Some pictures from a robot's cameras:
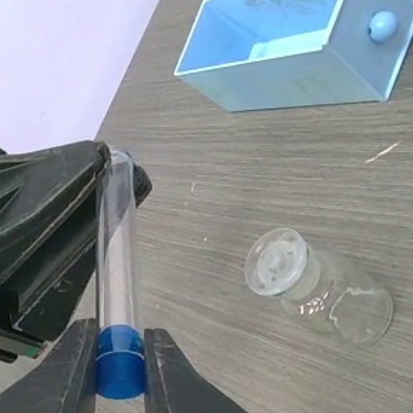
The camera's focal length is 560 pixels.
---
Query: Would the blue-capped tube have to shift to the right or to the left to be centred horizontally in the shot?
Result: right
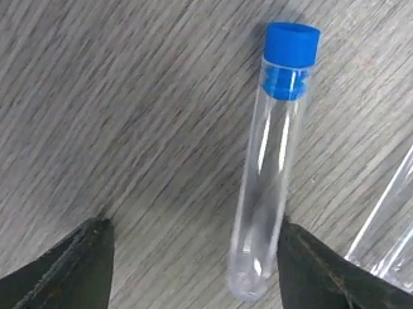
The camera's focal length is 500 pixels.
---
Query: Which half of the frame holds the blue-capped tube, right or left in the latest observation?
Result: right
